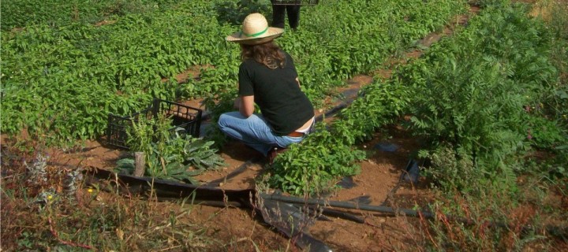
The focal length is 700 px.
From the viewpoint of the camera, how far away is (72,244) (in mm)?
3975

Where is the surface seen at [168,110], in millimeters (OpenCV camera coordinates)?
(-1116, -149, 6730)

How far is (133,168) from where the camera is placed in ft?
18.2

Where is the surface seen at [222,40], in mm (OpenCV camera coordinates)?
(-793, -1110, 9039)

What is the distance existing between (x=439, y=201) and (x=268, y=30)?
2104mm

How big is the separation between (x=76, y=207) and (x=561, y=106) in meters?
4.84

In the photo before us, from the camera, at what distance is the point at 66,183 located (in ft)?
15.0

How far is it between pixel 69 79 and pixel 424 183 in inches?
147

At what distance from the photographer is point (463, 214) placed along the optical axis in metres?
4.55

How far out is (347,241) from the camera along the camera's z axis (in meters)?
4.64

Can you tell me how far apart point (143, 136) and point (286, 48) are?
11.7 ft

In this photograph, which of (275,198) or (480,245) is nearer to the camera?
(480,245)

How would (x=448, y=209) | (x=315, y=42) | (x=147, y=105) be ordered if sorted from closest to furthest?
(x=448, y=209) → (x=147, y=105) → (x=315, y=42)

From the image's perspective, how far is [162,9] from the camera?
11.7 m

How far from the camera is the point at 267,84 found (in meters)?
5.86

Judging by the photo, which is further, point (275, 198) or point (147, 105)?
point (147, 105)

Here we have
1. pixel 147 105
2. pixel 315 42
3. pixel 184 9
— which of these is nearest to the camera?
pixel 147 105

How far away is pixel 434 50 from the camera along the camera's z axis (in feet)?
27.5

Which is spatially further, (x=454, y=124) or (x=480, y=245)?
(x=454, y=124)

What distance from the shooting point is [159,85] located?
7500 mm

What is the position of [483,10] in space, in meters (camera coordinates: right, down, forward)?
(3.51, -2.03, 12.27)

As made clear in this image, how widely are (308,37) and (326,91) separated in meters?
1.64

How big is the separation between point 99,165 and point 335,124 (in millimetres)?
2062
